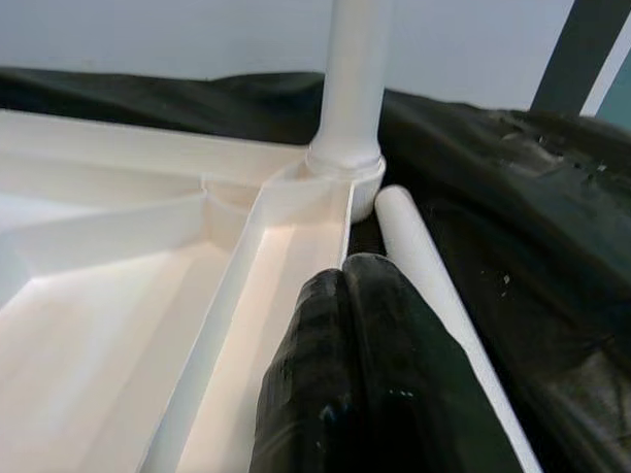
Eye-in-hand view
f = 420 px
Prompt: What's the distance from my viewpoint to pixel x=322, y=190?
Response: About 8.5 in.

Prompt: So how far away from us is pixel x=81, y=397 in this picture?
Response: About 5.8 in.

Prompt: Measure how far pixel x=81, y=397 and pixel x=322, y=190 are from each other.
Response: About 5.4 in.

